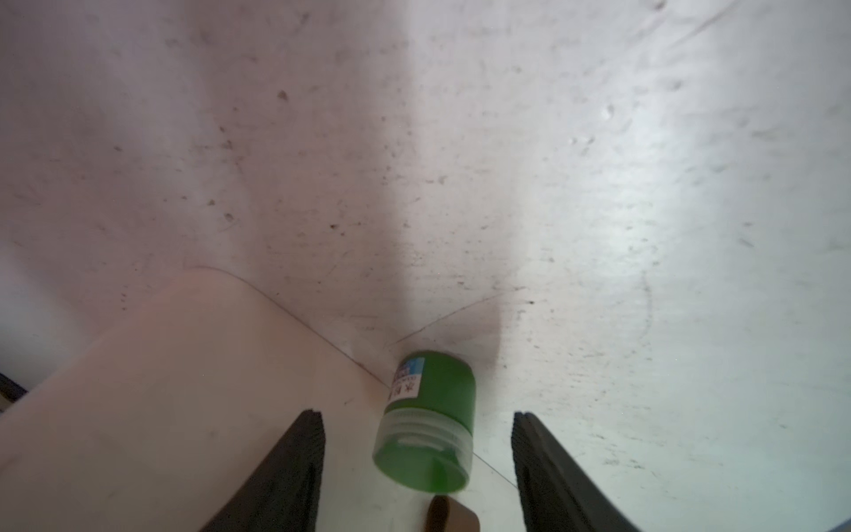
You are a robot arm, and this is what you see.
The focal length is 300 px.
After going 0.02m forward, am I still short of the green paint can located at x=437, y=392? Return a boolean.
false
